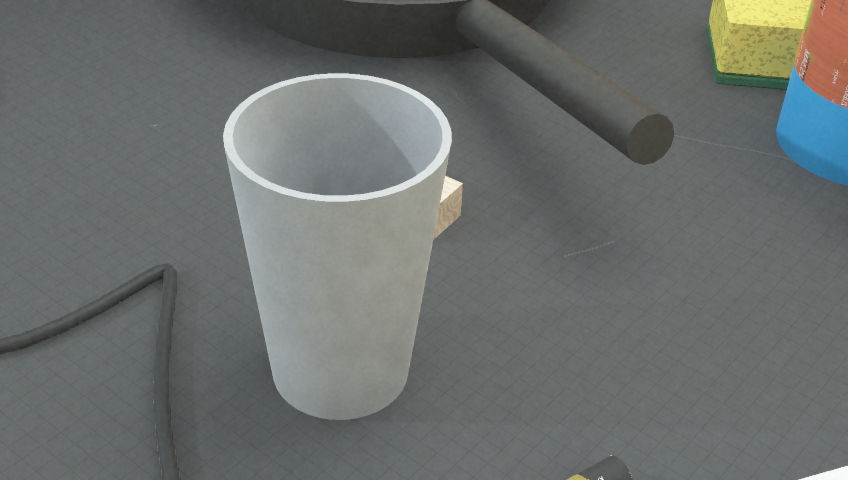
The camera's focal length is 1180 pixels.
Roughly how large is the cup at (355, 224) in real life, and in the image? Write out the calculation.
Physical span: about 12.3 cm
Endpoints: (324, 74), (392, 400)
Span in the image = sqrt((392 - 324)^2 + (400 - 74)^2) = 333 px
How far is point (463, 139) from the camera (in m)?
0.579
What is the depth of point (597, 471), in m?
0.401
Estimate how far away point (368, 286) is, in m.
0.385
